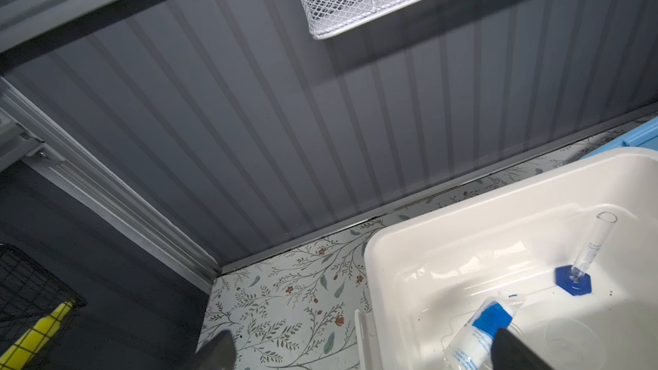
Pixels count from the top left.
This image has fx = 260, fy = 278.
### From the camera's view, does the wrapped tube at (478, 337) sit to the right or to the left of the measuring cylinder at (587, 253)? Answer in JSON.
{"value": "left"}

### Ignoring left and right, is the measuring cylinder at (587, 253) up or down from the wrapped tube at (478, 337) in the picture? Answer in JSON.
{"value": "up"}

